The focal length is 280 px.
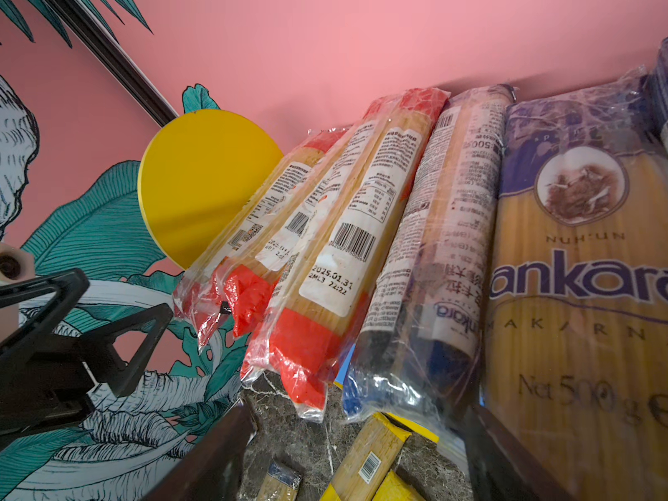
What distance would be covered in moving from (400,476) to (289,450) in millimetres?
247

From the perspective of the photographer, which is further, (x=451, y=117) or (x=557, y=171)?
(x=451, y=117)

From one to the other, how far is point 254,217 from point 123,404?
60.6 centimetres

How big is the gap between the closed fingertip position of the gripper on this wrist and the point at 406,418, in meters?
0.046

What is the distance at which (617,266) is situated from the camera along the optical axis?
0.104 m

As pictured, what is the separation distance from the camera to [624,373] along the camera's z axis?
0.085m

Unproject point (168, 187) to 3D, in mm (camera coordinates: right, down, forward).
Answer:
(-178, -63, 322)

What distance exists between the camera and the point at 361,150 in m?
0.249

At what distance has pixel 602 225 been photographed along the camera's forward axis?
11.7 centimetres

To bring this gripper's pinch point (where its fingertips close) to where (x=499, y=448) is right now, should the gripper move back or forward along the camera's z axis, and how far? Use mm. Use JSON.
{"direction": "back", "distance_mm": 25}

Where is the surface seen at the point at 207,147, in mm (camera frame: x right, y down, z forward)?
(-147, -113, 346)

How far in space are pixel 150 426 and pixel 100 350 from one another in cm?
55.7

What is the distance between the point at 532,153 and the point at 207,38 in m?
0.516

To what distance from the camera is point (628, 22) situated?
0.744 feet

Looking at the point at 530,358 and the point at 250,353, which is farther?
the point at 250,353

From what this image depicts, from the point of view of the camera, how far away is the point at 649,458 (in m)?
0.072

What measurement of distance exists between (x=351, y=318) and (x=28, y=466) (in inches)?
29.52

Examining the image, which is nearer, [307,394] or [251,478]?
[307,394]

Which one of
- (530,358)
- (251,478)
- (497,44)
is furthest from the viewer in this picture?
(251,478)

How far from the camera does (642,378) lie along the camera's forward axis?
0.082 metres

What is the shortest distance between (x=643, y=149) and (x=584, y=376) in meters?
0.122

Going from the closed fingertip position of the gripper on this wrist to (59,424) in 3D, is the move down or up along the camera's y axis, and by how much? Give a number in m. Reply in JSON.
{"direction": "down", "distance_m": 0.067}

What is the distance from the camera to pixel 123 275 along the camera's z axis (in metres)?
0.626

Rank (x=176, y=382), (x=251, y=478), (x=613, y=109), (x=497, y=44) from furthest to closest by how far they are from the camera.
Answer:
(x=176, y=382) > (x=251, y=478) > (x=497, y=44) > (x=613, y=109)

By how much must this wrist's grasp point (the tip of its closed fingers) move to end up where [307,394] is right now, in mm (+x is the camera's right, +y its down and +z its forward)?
(-23, 25, 69)

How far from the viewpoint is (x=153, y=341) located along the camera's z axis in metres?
0.267

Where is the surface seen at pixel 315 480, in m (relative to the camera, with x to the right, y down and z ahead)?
(-0.033, 0.411, 0.532)
